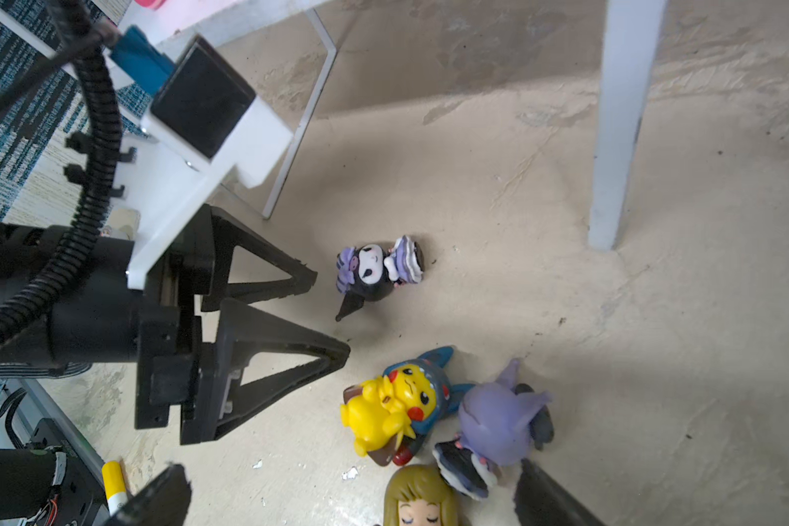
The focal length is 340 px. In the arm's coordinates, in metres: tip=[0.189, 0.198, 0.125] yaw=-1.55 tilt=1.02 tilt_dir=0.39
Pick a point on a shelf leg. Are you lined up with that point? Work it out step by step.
Shelf leg: pixel (621, 119)
Spot straight below the gripper: (441, 481)
Error right in the image ≈ 0.092 m
Error up in the image ≈ 0.099 m
Image right, in the arm's axes = (cos(yaw), sin(yaw)) = (cos(-1.55), sin(-1.55)) = (0.021, -1.000)
Image up, in the arm's axes = (-sin(yaw), cos(yaw)) = (1.000, 0.021)
Move = error right × image right + error up × image up = 0.092 × (0.021, -1.000) + 0.099 × (1.000, 0.021) = (0.101, -0.090) m
Goal = tip + move = (0.189, 0.198) + (0.101, -0.090) = (0.290, 0.108) m
Distance to move = √(0.101² + (-0.090)²) = 0.135 m
Lined up (within 0.02 m)? 0.135 ≥ 0.02, so no
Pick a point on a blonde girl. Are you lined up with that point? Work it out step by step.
Blonde girl: pixel (421, 524)
Spot straight below the gripper: (441, 481)
Error right in the image ≈ -0.010 m
Error up in the image ≈ -0.017 m
Image right, in the arm's axes = (cos(yaw), sin(yaw)) = (cos(-1.55), sin(-1.55)) = (0.021, -1.000)
Image up, in the arm's axes = (-sin(yaw), cos(yaw)) = (1.000, 0.021)
Move = error right × image right + error up × image up = -0.010 × (0.021, -1.000) + (-0.017) × (1.000, 0.021) = (-0.017, 0.010) m
Goal = tip + move = (0.189, 0.198) + (-0.017, 0.010) = (0.172, 0.208) m
Distance to move = √((-0.017)² + 0.010²) = 0.01972 m
Lined up (within 0.02 m)? 0.01972 < 0.02, so yes
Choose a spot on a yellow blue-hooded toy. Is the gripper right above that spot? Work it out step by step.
Yellow blue-hooded toy: pixel (392, 406)
Spot straight below the gripper: (441, 481)
Error right in the image ≈ -0.017 m
Error up in the image ≈ 0.032 m
Image right, in the arm's axes = (cos(yaw), sin(yaw)) = (cos(-1.55), sin(-1.55)) = (0.021, -1.000)
Image up, in the arm's axes = (-sin(yaw), cos(yaw)) = (1.000, 0.021)
Move = error right × image right + error up × image up = -0.017 × (0.021, -1.000) + 0.032 × (1.000, 0.021) = (0.032, 0.018) m
Goal = tip + move = (0.189, 0.198) + (0.032, 0.018) = (0.221, 0.216) m
Distance to move = √(0.032² + 0.018²) = 0.037 m
Lined up (within 0.02 m)? 0.037 ≥ 0.02, so no
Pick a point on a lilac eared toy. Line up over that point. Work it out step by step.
Lilac eared toy: pixel (501, 421)
Spot straight below the gripper: (441, 481)
Error right in the image ≈ 0.032 m
Error up in the image ≈ 0.022 m
Image right, in the arm's axes = (cos(yaw), sin(yaw)) = (cos(-1.55), sin(-1.55)) = (0.021, -1.000)
Image up, in the arm's axes = (-sin(yaw), cos(yaw)) = (1.000, 0.021)
Move = error right × image right + error up × image up = 0.032 × (0.021, -1.000) + 0.022 × (1.000, 0.021) = (0.023, -0.032) m
Goal = tip + move = (0.189, 0.198) + (0.023, -0.032) = (0.212, 0.166) m
Distance to move = √(0.023² + (-0.032)²) = 0.039 m
Already lined up (within 0.02 m)? 0.039 ≥ 0.02, so no
